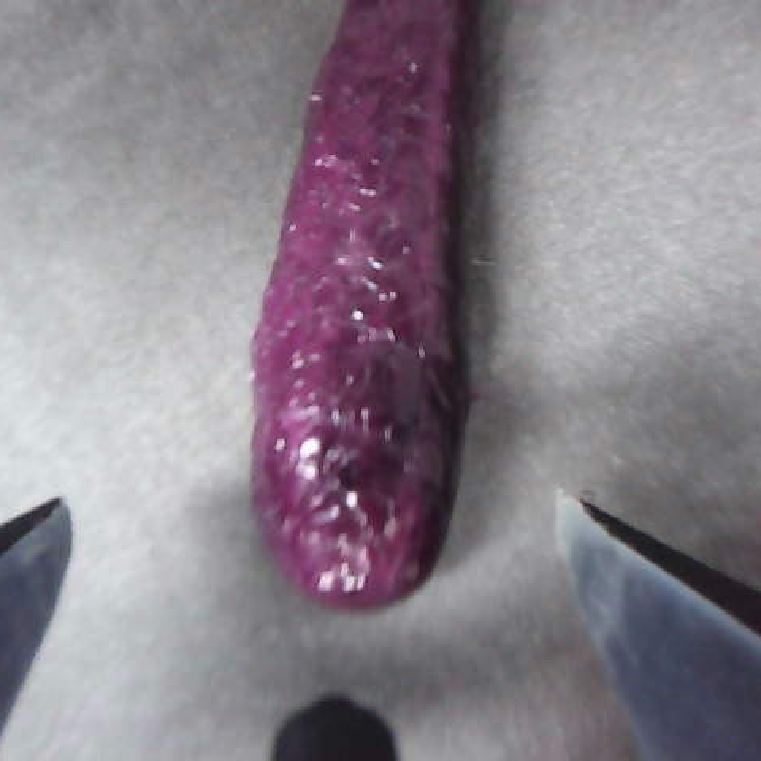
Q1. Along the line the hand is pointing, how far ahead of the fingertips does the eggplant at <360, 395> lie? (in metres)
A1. Approx. 0.007 m.

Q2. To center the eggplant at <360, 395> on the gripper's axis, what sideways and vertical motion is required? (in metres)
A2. Right: 0.007 m and up: 0.021 m.

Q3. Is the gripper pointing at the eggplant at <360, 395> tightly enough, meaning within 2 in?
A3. Yes.

